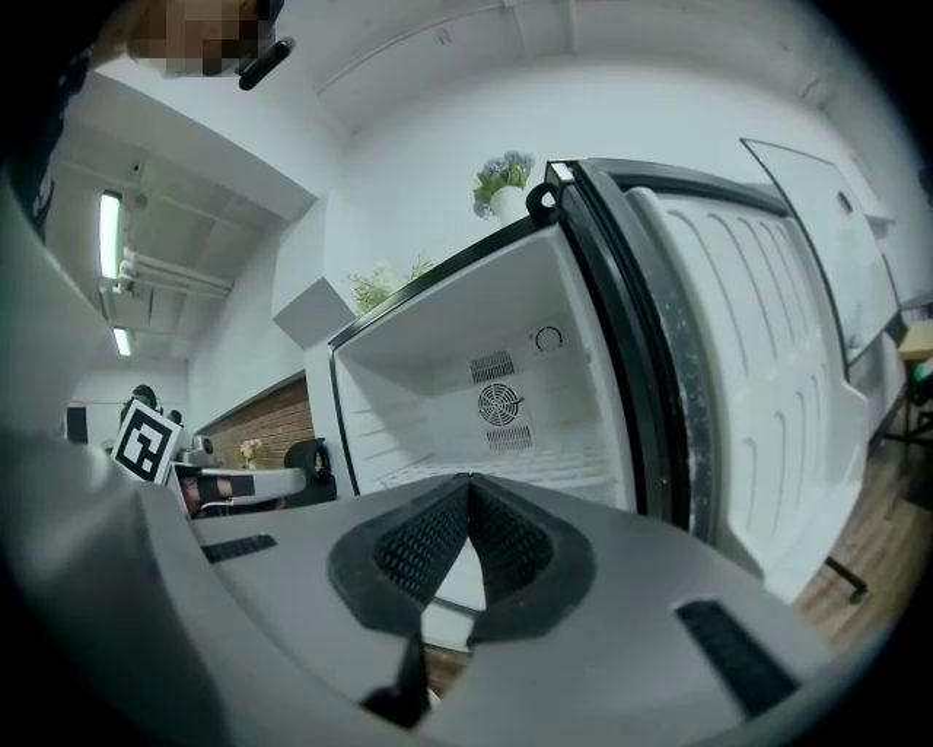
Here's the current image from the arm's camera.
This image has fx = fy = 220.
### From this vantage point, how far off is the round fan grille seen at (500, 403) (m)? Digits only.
0.399

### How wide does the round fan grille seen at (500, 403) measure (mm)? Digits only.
78

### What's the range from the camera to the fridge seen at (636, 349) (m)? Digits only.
0.105

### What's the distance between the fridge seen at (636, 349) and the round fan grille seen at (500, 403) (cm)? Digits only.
30.4

